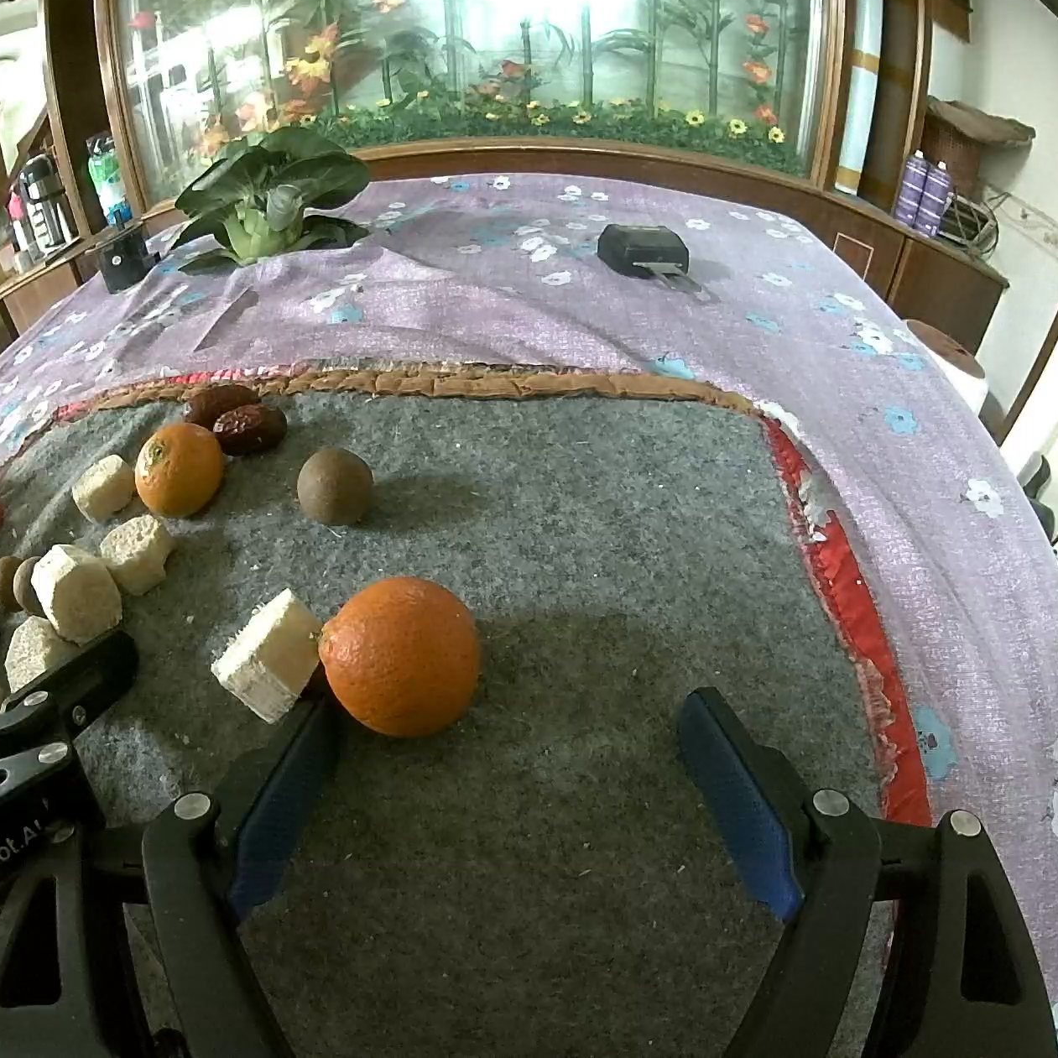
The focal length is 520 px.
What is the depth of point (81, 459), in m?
0.185
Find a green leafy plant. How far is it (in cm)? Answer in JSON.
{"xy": [252, 200], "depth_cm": 27.7}
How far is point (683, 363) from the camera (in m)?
0.214
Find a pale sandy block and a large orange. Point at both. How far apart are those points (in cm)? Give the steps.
Pale sandy block: at (270, 662), depth ≈ 10.1 cm
Large orange: at (401, 647), depth ≈ 9.7 cm
Difference in the image plane ≈ 3.0 cm
Depth difference = 10.1 − 9.7 = 0.4 cm
Straight-line distance = √(difference in the image plane² + depth difference²) = √(3.0² + 0.4²) = 3.0 cm
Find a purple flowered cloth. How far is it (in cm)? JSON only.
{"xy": [830, 367], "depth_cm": 22.0}
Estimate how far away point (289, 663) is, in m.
0.103
